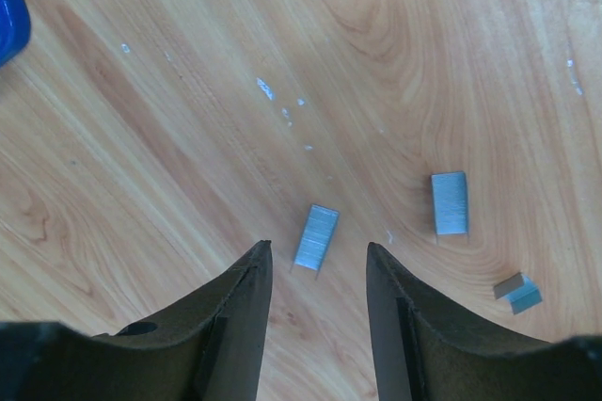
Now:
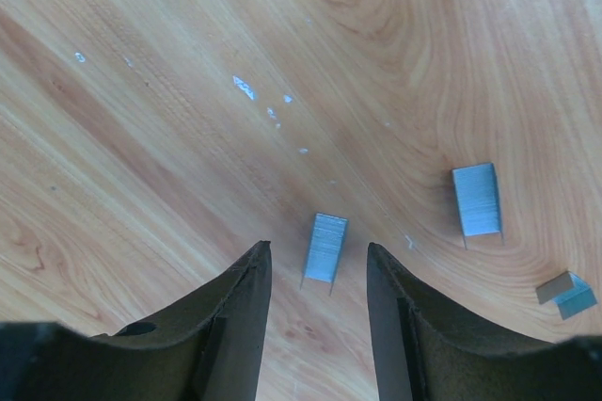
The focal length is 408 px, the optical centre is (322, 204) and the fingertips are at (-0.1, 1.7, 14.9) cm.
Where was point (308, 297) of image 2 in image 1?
[294, 284]
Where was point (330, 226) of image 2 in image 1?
[323, 217]
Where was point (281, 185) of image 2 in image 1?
[285, 177]
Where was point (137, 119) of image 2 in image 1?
[166, 106]
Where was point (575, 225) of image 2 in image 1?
[527, 231]
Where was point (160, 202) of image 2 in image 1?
[172, 184]
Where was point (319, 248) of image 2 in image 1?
[310, 237]
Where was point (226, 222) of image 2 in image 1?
[230, 207]
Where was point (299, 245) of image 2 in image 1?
[293, 232]
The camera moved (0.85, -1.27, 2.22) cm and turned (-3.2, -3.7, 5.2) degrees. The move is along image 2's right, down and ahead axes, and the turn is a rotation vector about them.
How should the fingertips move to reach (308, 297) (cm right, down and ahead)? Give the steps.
Same point in image 1: (294, 284)
Lens distortion: small
With the camera's turn undone = (294, 284) rotated by (3.2, 3.7, -5.2) degrees = (327, 261)
Shift in y = 261 − 297 = -36 px
Pixels from centre = 261 − 204 = 57 px
Depth = (focal length × move down − pixels from centre × move ahead) / shift = (408 × (-1.27) − 57 × 2.22) / (-36) = (-518.16 − 126.54) / (-36) = -644.7 / (-36) = 17.9 cm
Right of the camera = (x − centre x) × depth / focal length = (308 − 322) × 17.9 / 408 = -0.6 cm
Down from the camera = (y − centre y) × depth / focal length = (297 − 204) × 17.9 / 408 = 4.1 cm
From the fingertips = (right, down, depth) − fingertips = (-0.6, 4.1, 17.9) − (-0.1, 1.7, 14.9) = (-0.5, 2.4, 3.0) cm
Between the fingers? no
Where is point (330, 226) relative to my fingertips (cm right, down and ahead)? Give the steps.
Same point in image 1: (323, 217)
Lens distortion: small
With the camera's turn undone = (323, 217) rotated by (3.2, 3.7, -5.2) degrees = (349, 193)
Shift in y = 193 − 226 = -33 px
Pixels from centre = 193 − 204 = -11 px
Depth = (focal length × move down − pixels from centre × move ahead) / shift = (408 × (-1.27) − (-11) × 2.22) / (-33) = (-518.16 − (-24.42)) / (-33) = -493.74 / (-33) = 15.0 cm
Right of the camera = (x − centre x) × depth / focal length = (330 − 322) × 15.0 / 408 = 0.3 cm
Down from the camera = (y − centre y) × depth / focal length = (226 − 204) × 15.0 / 408 = 0.8 cm
From the fingertips = (right, down, depth) − fingertips = (0.3, 0.8, 15.0) − (-0.1, 1.7, 14.9) = (0.4, -0.9, 0.1) cm
Between the fingers? maybe
